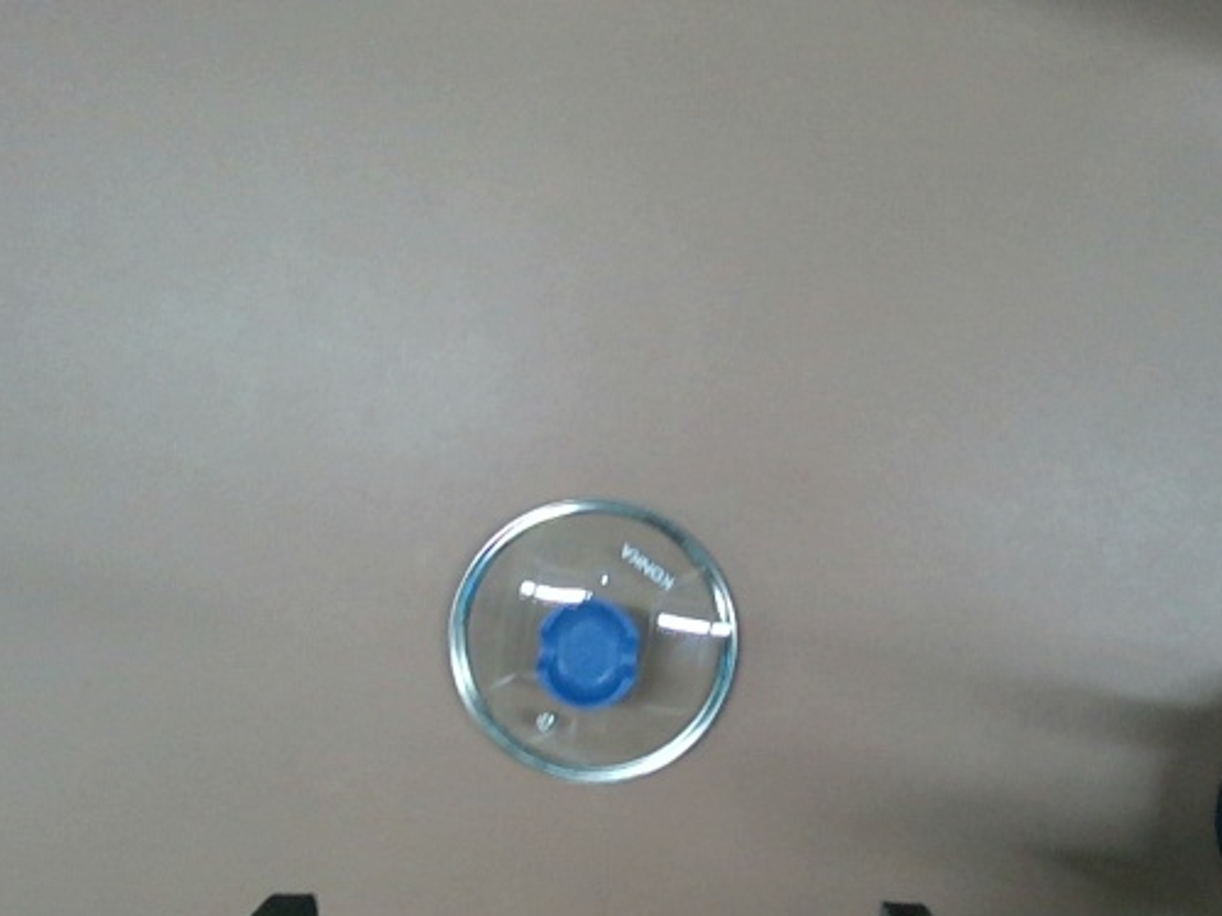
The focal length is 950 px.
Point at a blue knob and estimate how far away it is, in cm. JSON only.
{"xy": [588, 660], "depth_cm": 53.2}
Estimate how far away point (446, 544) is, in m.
0.573
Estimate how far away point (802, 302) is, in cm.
55.6
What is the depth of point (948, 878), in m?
0.595
